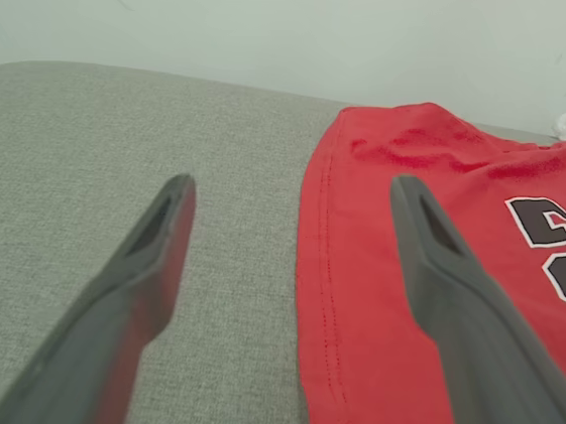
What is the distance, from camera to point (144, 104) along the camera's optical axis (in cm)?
37.6

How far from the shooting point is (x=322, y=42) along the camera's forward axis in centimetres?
55.8

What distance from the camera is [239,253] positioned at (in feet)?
0.846

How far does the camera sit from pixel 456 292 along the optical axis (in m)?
0.077

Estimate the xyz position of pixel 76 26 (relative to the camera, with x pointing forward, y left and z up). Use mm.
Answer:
(564, 249, 221)

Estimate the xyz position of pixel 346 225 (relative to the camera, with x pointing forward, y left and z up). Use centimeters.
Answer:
(27.9, -3.5, -0.7)

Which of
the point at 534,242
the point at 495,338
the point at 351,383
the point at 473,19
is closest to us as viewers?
the point at 495,338

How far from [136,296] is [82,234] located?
0.196m

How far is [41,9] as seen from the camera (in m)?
0.554

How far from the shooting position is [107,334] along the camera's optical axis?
0.239 ft

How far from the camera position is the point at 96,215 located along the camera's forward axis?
270 millimetres

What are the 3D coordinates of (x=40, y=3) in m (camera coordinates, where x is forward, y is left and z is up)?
(0.550, 0.287, 0.245)

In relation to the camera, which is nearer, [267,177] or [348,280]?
[348,280]

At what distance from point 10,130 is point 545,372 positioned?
351 mm

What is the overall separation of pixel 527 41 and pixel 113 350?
603mm

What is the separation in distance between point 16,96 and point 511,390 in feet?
1.323

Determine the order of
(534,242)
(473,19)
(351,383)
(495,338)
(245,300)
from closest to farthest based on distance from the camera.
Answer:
1. (495,338)
2. (351,383)
3. (245,300)
4. (534,242)
5. (473,19)

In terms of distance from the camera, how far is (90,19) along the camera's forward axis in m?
0.558

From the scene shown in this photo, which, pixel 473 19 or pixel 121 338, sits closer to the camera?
pixel 121 338

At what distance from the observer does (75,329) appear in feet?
0.237

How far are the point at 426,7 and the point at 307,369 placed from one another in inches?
17.96

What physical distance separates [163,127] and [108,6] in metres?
0.292
